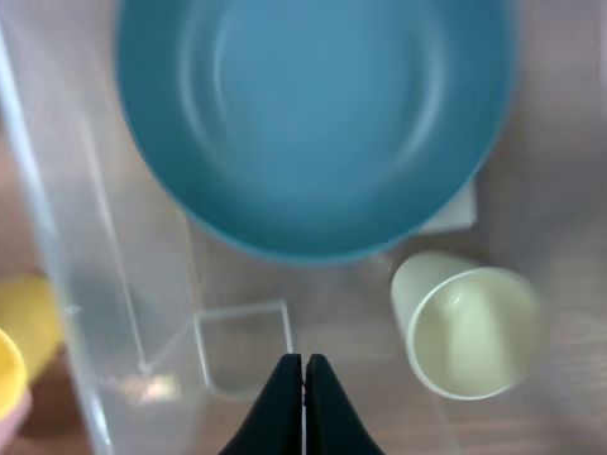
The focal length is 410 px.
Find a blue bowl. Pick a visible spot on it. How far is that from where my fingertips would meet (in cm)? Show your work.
Where the fingertips would meet: pixel (304, 373), depth ≈ 9.5 cm
Blue bowl: pixel (314, 106), depth ≈ 27.2 cm
Forward = object depth − fingertip depth = 27.2 − 9.5 = 17.7 cm
Right of the fingertips ≈ 0.4 cm
Down from the fingertips ≈ -11.4 cm
Straight-line distance = √(forward² + right² + down²) = √(17.7² + 0.4² + (-11.4)²) = 21.1 cm
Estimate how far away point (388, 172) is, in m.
0.269
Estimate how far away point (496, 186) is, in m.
0.303
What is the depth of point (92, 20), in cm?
27.0
